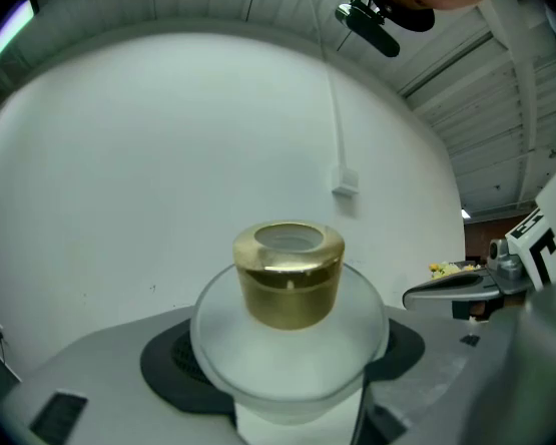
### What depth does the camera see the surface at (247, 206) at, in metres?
About 0.379 m

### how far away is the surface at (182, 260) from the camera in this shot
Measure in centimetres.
About 31.6 cm

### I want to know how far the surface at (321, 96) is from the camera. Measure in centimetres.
About 53.0 cm

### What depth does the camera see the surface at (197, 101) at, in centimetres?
About 37.5 cm

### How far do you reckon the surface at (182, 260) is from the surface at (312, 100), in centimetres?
About 70.4 cm

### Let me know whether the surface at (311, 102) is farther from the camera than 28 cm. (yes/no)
Yes

